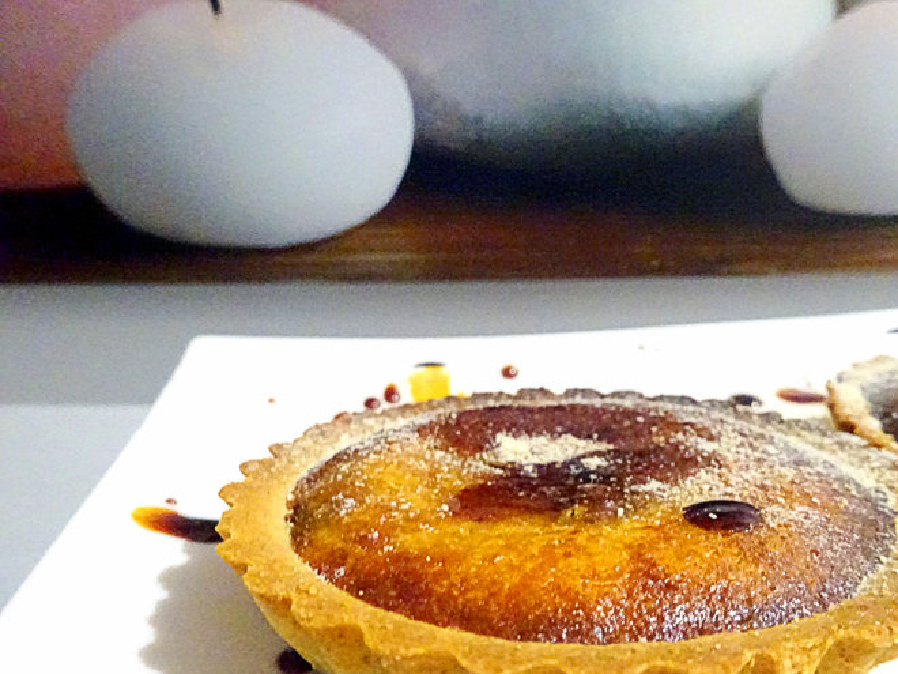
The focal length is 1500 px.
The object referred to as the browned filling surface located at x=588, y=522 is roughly 8.6cm long.
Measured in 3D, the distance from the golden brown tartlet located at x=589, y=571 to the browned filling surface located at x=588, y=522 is 1.2cm.
